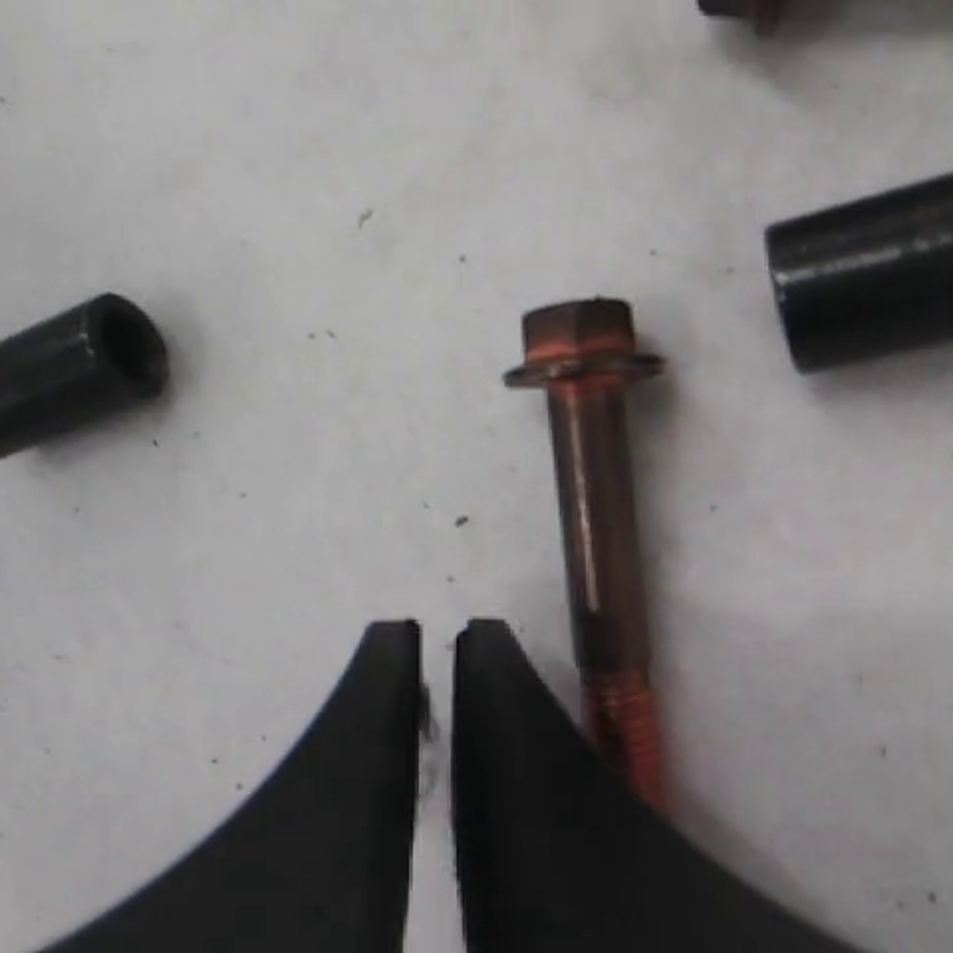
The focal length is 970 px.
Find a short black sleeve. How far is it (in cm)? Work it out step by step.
Position in the image: (54, 376)
Opposite edges: (29, 328), (74, 430)
Apparent span = √((74 − 29)² + (430 − 328)²) = 111 px
Real span ≈ 1.7 cm
Depth = focal length × real span / apparent span = 970 × 1.7 / 111 = 14.9 cm
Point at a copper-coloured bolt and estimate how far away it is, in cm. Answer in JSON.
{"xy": [594, 517], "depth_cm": 12.3}
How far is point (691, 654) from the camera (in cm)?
12.7
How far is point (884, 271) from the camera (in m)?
0.105
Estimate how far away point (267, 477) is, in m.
0.155
